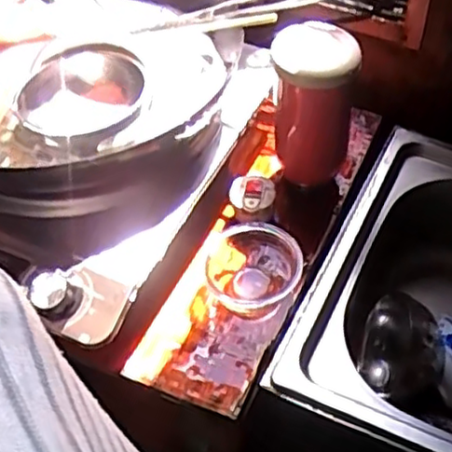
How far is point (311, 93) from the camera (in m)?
0.64
